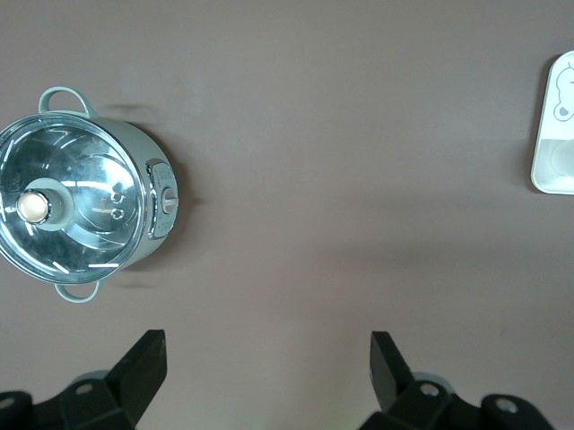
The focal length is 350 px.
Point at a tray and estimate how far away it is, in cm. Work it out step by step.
Location: (558, 175)
Edge pixels: (552, 65), (552, 193)
Span in pixels = 193 - 65 = 128 px
Physical span ≈ 20.1 cm
Depth = focal length · physical span / span in pixels = 350 · 20.1 / 128 = 55.0 cm
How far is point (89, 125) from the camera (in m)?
0.463
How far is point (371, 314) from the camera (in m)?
0.629
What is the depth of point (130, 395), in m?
0.121
